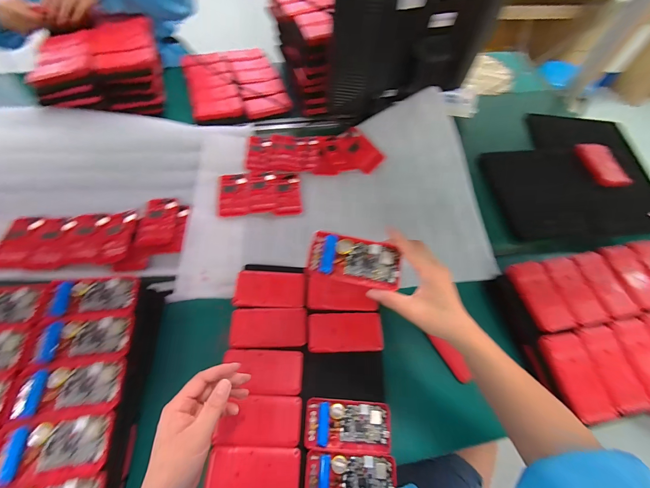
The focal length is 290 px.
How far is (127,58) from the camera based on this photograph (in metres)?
0.67

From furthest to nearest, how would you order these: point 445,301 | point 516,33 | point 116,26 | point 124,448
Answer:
point 516,33 → point 116,26 → point 124,448 → point 445,301

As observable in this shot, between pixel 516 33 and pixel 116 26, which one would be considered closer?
pixel 116 26

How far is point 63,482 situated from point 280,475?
0.25 metres

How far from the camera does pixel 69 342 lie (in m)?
0.40

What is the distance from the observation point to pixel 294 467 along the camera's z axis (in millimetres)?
385

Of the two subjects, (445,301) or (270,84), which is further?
(270,84)

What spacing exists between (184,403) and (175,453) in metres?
0.04

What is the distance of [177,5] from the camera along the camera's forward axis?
0.81 metres

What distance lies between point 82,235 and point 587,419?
91.0 cm

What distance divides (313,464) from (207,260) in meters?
0.36

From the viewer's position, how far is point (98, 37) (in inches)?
27.90

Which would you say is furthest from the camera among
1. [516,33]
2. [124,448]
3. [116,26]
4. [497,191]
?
[516,33]

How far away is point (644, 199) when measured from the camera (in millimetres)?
623

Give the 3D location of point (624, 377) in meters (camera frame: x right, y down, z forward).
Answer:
(0.464, 0.207, 0.445)

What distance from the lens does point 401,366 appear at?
0.51m

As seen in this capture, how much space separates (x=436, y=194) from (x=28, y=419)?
28.53 inches

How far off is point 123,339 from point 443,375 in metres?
0.50

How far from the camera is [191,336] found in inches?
18.71

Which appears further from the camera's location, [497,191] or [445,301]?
[497,191]

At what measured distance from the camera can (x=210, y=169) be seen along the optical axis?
0.66m

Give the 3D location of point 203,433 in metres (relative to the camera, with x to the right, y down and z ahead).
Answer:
(-0.127, 0.199, 0.301)

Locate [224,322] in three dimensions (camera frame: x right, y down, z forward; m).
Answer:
(-0.173, 0.136, 0.496)
